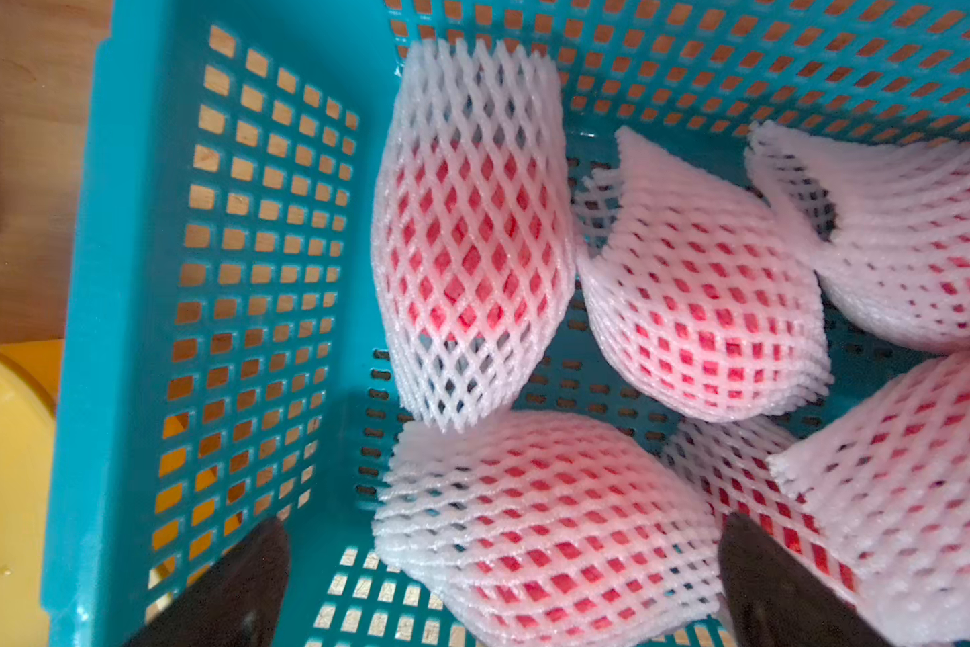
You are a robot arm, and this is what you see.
Camera view: the blue basket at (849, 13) left or right of the gripper?
right
What's the approach distance from the fingertips to the blue basket? (in metres) Leave out the unit.
0.091
